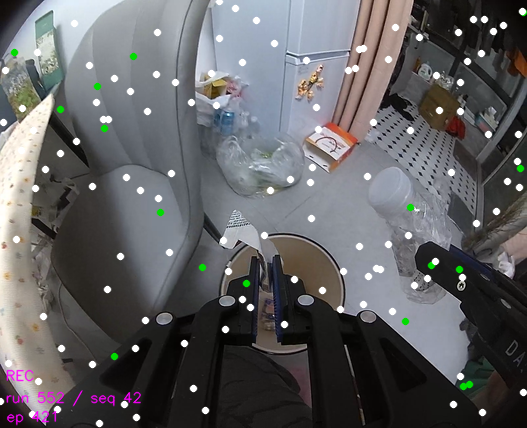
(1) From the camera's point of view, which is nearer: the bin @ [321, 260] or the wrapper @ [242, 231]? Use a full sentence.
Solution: Of the bin @ [321, 260] and the wrapper @ [242, 231], the camera is closer to the wrapper.
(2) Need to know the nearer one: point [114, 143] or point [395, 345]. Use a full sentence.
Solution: Between point [114, 143] and point [395, 345], the one that comes first in depth is point [395, 345].
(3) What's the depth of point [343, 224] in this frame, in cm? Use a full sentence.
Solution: The camera sees point [343, 224] at a depth of 89.4 cm.
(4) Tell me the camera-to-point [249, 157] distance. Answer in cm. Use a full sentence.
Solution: Point [249, 157] is at a depth of 82.2 cm.
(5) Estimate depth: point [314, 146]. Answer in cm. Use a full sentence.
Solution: The camera is separated from point [314, 146] by 101.3 cm.
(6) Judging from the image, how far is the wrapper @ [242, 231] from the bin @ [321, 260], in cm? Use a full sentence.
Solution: The bin @ [321, 260] lies at a distance from the wrapper @ [242, 231] of about 31.3 cm.
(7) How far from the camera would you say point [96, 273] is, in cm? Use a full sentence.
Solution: Relative to the camera, point [96, 273] sits at a depth of 32.6 cm.
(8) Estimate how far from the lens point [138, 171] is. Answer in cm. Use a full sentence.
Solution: From where the picture was taken, point [138, 171] is about 46.3 cm away.
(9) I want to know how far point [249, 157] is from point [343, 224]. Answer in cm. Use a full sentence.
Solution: Point [249, 157] and point [343, 224] sit about 52.5 cm from each other.
